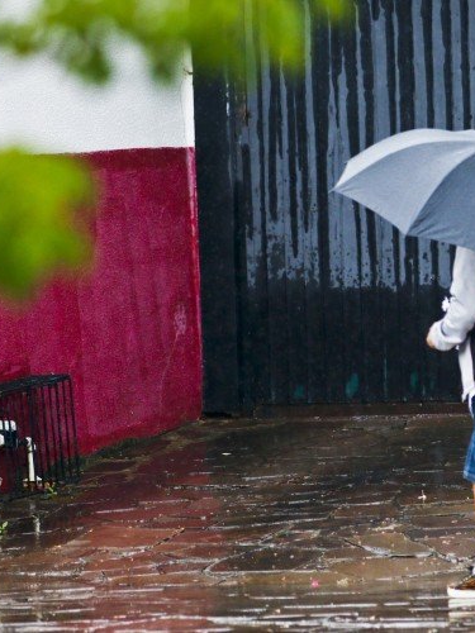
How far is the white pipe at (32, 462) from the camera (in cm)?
1956.2
